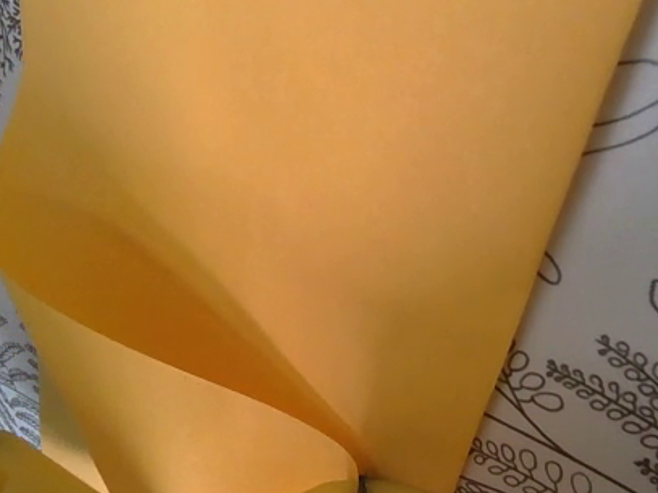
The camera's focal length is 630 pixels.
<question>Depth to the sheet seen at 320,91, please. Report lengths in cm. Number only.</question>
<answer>7.5</answer>
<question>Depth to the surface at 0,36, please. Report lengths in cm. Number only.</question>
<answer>11.5</answer>
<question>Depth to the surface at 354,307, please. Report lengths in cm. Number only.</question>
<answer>8.2</answer>
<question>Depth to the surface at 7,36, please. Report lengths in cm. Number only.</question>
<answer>11.4</answer>
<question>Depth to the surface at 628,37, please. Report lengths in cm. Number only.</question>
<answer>5.3</answer>
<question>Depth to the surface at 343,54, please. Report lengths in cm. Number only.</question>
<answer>7.2</answer>
